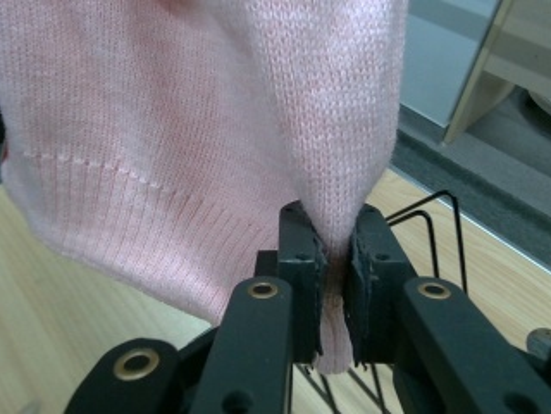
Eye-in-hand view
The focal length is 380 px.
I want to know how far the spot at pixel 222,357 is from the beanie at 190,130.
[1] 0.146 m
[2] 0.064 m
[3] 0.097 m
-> [3] 0.097 m
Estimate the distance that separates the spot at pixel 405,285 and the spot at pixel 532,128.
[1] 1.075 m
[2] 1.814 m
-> [2] 1.814 m
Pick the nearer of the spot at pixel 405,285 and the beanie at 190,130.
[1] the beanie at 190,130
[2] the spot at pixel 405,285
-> [2] the spot at pixel 405,285
